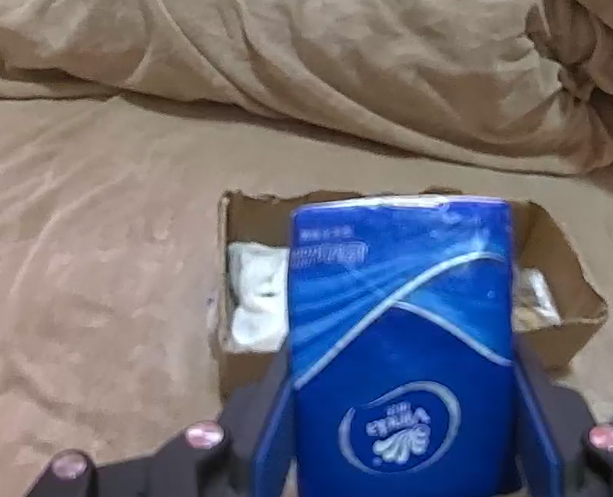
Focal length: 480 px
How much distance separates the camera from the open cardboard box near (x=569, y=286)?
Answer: Around 31.3 centimeters.
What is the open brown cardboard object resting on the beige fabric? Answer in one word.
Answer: Box
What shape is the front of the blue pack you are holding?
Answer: The front of the blue pack is roughly rectangular.
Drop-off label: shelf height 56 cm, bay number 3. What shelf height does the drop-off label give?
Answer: The label gives a shelf height of 56 cm.
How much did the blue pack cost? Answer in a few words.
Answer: Can't tell from the photo.
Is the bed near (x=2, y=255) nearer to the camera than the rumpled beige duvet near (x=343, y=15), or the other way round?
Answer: The bed.
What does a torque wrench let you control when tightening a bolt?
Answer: It lets you control how much turning force is applied to the bolt.
